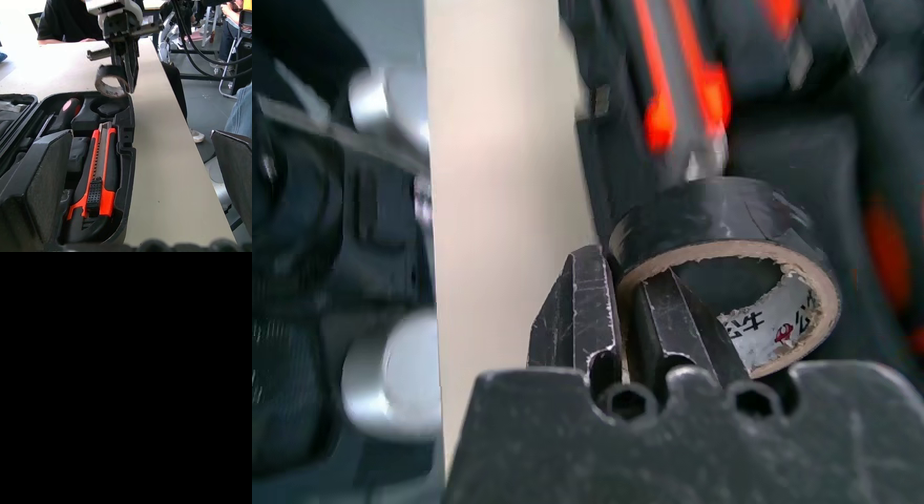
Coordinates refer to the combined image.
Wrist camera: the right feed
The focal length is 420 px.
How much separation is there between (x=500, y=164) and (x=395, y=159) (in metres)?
0.200

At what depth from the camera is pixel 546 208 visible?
0.171 metres

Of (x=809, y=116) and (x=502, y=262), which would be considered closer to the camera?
(x=809, y=116)

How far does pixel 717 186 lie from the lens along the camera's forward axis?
0.271 feet

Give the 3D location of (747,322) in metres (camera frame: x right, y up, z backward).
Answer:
(0.041, -0.020, -0.106)

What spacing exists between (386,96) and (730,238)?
1.129 ft

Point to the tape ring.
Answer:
(725, 263)

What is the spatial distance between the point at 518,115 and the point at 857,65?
12.9 cm

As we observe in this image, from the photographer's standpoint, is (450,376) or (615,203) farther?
(450,376)

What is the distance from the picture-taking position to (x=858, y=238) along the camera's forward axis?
119 mm

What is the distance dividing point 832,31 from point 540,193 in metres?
0.118

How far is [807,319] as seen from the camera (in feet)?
0.298

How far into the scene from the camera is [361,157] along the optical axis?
319 millimetres

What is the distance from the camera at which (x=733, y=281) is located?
107 mm

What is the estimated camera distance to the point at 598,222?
13.4cm

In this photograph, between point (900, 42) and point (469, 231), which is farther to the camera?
point (469, 231)

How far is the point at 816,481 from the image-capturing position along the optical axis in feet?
0.132

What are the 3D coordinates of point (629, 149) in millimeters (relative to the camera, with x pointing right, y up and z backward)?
(14, 32, -136)
